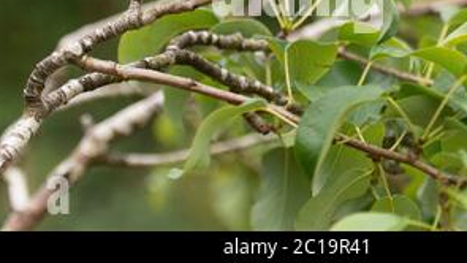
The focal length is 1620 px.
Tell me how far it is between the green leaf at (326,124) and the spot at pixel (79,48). About 13.2 centimetres apart.
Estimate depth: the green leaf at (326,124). That's 80.7 centimetres.
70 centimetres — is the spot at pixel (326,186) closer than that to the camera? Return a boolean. false
